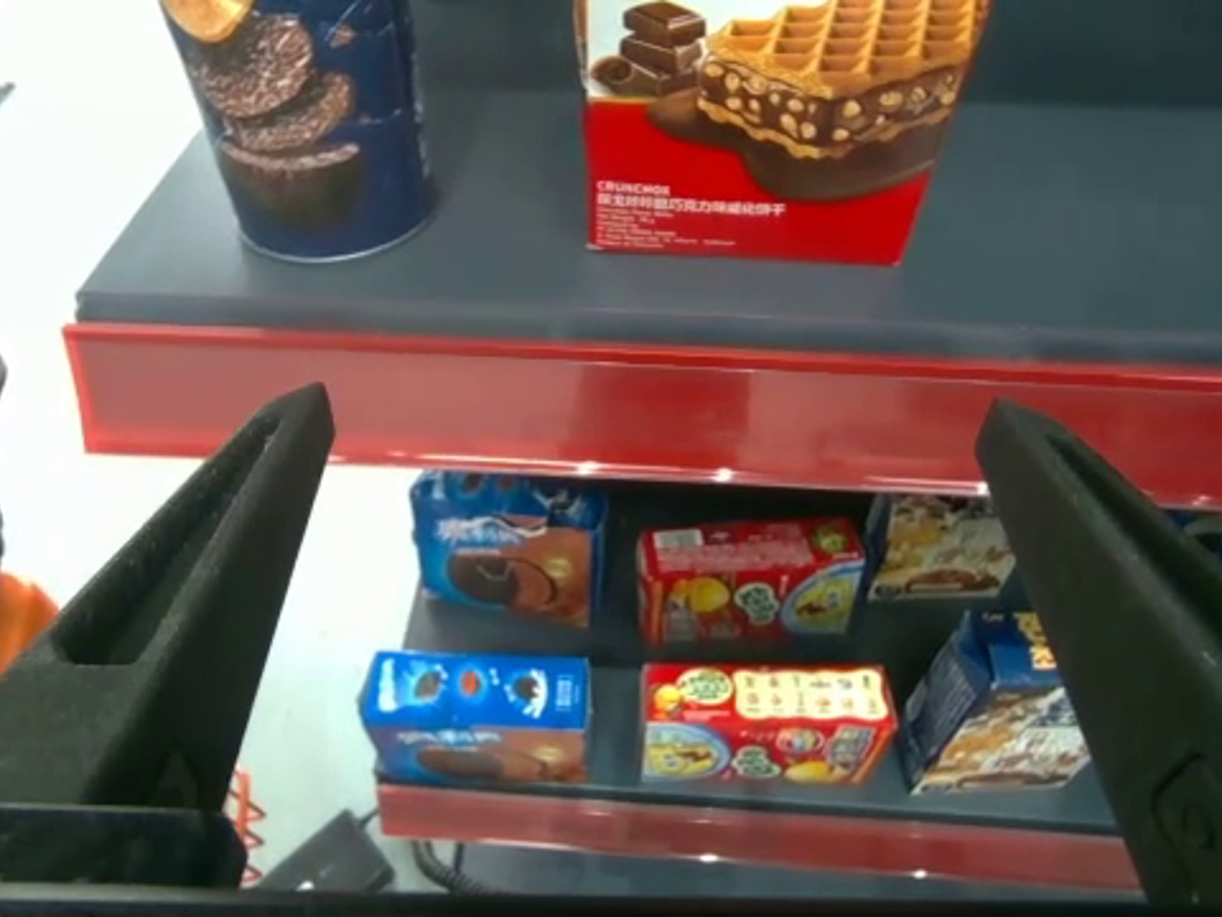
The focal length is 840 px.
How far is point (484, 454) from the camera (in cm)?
25.7
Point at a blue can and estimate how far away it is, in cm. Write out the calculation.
Pixel: (311, 128)
Edge pixels: (209, 135), (416, 108)
Apparent span = sqrt((416 - 209)^2 + (135 - 108)^2) = 209 px
Physical span ≈ 6.0 cm
Depth = focal length * physical span / apparent span = 840 * 6.0 / 209 = 24.1 cm
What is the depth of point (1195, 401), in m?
0.230
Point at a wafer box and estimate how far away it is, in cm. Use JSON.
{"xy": [782, 128], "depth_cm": 22.8}
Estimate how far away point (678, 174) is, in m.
0.242
